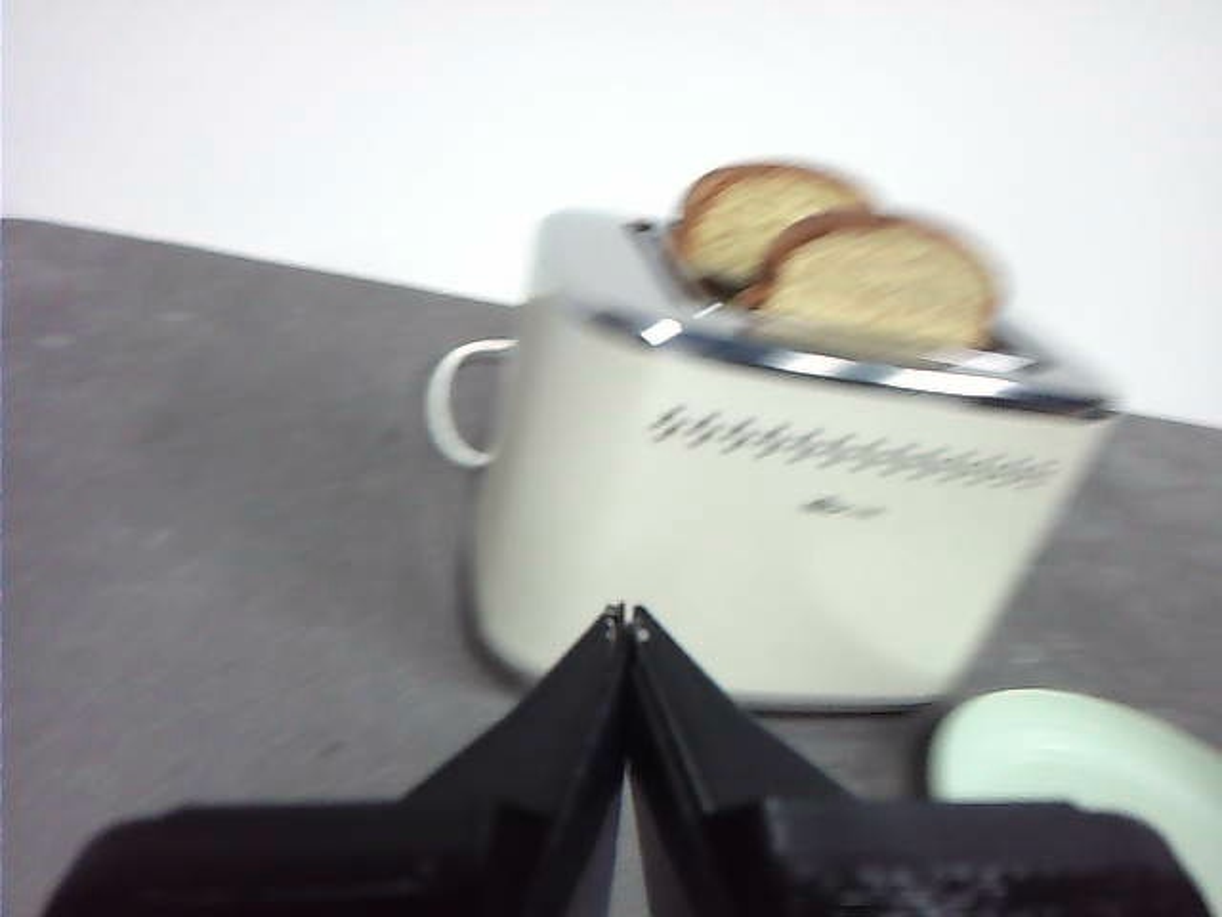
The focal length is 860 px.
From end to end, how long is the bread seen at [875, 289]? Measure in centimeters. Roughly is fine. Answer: I'd say 9 centimeters.
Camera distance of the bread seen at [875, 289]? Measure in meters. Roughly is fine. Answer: The bread seen at [875, 289] sits about 0.33 meters away.
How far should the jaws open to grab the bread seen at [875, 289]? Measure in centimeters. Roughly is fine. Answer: I'd say 5 centimeters.
